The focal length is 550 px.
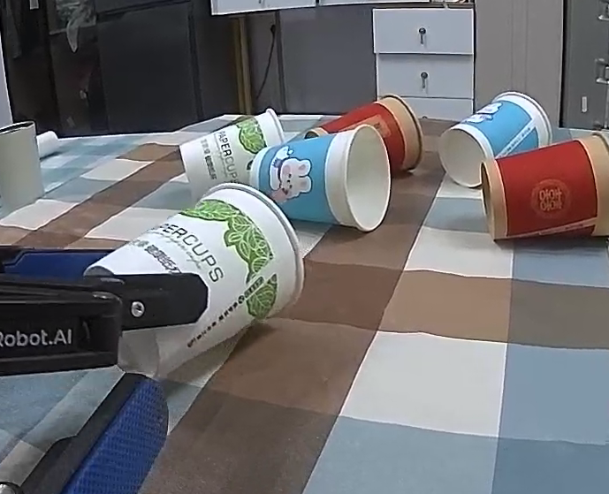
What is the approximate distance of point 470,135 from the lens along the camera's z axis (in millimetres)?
421

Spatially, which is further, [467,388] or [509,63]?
[509,63]

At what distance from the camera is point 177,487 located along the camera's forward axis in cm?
19.0

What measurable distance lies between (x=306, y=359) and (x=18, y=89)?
9.910 ft

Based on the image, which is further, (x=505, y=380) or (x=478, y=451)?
(x=505, y=380)

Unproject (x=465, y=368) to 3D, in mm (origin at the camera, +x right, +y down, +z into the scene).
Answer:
(72, 56, 236)

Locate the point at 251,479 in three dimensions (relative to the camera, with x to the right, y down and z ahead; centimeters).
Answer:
(-2.2, 8.7, 19.1)

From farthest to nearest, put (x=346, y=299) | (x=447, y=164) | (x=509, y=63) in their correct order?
(x=509, y=63) > (x=447, y=164) > (x=346, y=299)

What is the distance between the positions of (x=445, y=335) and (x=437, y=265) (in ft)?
0.24

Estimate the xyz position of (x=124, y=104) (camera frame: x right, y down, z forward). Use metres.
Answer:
(-0.808, -0.612, 2.243)

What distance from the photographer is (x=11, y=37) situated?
2.49m

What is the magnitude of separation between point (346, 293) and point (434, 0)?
1.69 metres

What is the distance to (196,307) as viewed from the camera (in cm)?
20.7

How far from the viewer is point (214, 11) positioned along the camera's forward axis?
79.64 inches

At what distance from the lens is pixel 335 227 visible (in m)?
0.39

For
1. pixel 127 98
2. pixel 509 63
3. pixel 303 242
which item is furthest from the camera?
pixel 127 98

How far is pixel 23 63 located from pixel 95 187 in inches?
101.44

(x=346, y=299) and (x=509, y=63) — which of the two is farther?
(x=509, y=63)

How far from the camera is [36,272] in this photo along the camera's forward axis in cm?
21.0

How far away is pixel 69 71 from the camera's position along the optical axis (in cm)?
245.2

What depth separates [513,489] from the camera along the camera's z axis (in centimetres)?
17.0

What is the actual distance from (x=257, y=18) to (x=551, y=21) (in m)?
1.31
